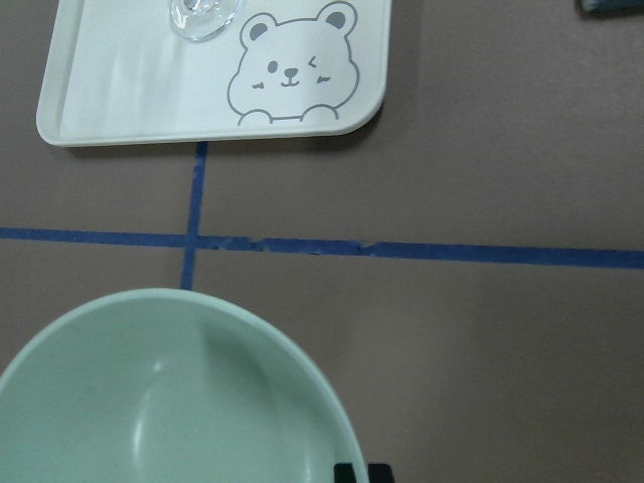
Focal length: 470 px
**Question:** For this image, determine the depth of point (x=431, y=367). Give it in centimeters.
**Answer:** It's 27 cm away.

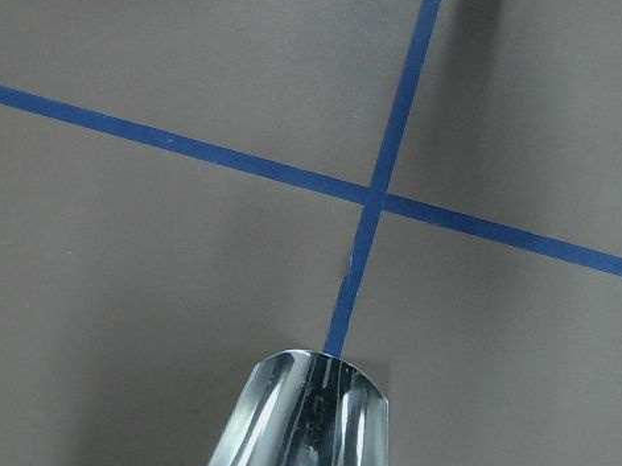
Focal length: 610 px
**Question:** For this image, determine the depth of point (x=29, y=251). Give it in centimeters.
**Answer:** It's 33 cm away.

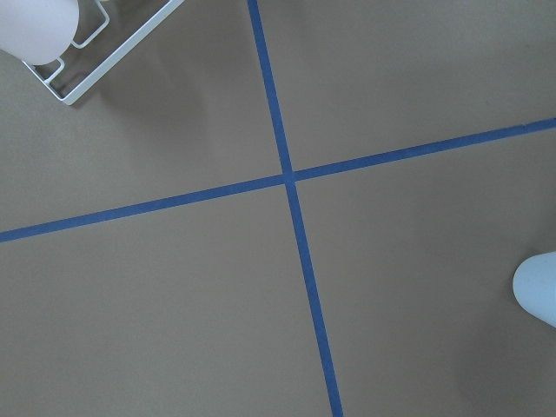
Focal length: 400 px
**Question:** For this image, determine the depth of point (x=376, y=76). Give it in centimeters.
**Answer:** It's 40 cm away.

